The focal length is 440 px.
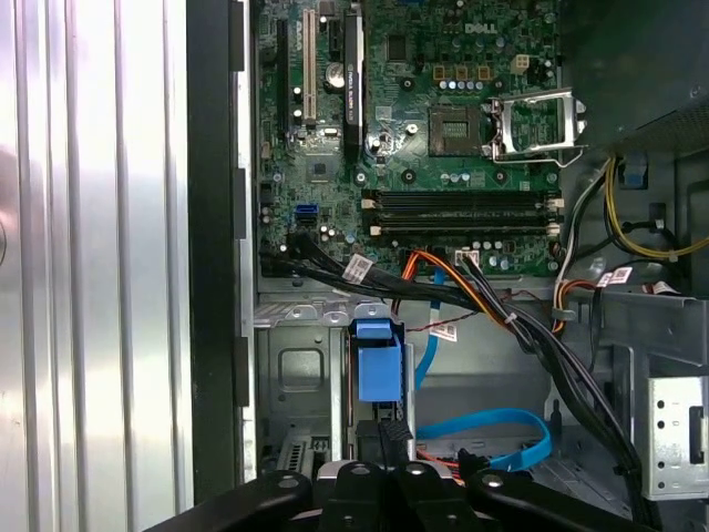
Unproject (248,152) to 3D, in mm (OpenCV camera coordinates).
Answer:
(-47, -54, 200)

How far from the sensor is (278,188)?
1.144 ft

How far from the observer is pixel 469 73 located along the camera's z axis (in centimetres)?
35.4

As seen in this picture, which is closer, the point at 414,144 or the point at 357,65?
the point at 357,65

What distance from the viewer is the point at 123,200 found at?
14.31 inches

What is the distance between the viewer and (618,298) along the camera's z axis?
0.281 metres

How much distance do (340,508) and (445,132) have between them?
31.6 centimetres

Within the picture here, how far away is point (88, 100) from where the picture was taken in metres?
0.363

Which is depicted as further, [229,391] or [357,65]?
[357,65]

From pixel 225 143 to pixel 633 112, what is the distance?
257mm

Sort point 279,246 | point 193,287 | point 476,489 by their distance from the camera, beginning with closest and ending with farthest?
point 476,489
point 193,287
point 279,246

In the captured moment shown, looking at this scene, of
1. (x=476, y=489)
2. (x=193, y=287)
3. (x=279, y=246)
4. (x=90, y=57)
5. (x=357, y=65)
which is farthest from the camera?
(x=90, y=57)

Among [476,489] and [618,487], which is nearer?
[476,489]

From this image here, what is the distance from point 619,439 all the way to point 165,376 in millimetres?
330

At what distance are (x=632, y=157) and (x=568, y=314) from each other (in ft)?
0.466

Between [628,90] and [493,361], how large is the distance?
0.224 m

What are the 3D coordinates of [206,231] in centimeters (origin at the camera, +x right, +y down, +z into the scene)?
(-6.3, -1.7, 19.2)

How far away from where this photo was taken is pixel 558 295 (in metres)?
0.340

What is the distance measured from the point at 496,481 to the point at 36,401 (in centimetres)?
39.3

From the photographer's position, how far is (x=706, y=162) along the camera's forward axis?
34.4 centimetres

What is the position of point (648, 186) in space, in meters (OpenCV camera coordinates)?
(0.253, -0.072, 0.371)

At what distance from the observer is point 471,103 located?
0.354 metres

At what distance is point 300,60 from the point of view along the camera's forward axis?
344 mm
